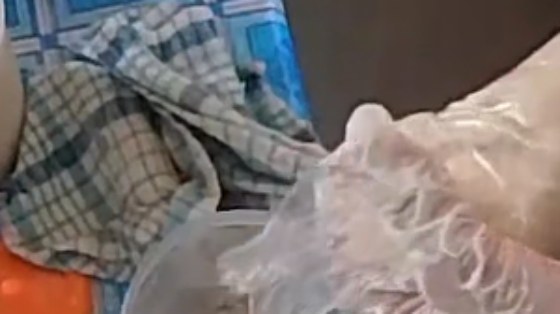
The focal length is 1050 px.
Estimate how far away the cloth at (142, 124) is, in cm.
57.5
